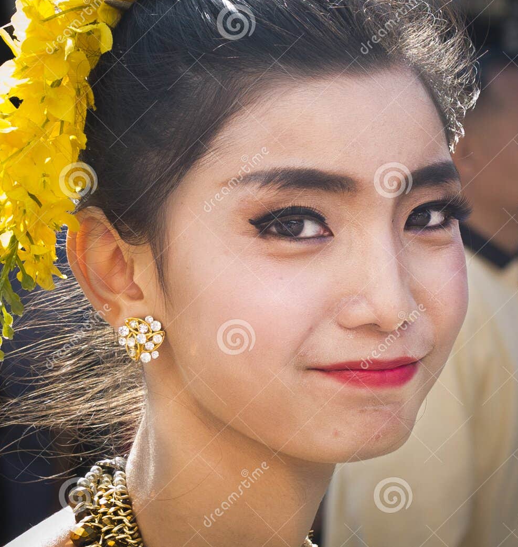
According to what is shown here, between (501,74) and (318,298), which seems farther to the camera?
(501,74)

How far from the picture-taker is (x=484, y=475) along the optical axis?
91.9 inches

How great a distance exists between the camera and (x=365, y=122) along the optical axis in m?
1.23

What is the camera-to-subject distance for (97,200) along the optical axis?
1350 millimetres

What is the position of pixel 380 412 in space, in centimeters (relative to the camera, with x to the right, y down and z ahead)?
(15, 17, 122)

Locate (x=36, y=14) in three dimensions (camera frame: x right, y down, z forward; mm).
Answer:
(-281, -327, 1289)

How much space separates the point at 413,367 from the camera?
1241mm

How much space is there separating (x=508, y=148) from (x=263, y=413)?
1720 millimetres

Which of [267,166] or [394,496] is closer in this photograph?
[267,166]

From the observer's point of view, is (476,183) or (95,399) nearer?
(95,399)

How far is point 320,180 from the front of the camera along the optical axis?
120 centimetres

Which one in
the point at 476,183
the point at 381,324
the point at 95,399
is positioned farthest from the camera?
the point at 476,183

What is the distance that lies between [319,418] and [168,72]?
483 mm

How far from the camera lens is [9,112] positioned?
1.31 metres

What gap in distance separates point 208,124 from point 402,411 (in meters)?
0.43

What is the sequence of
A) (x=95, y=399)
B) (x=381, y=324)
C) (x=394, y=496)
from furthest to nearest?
(x=394, y=496) > (x=95, y=399) > (x=381, y=324)

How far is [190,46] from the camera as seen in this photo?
51.0 inches

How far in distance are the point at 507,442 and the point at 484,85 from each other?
1108mm

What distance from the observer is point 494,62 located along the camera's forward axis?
9.74ft

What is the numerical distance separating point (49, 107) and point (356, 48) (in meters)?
0.40

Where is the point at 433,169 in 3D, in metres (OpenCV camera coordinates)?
(0.22, -0.13, 1.28)

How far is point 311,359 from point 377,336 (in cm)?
8

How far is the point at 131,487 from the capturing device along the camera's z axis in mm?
1369
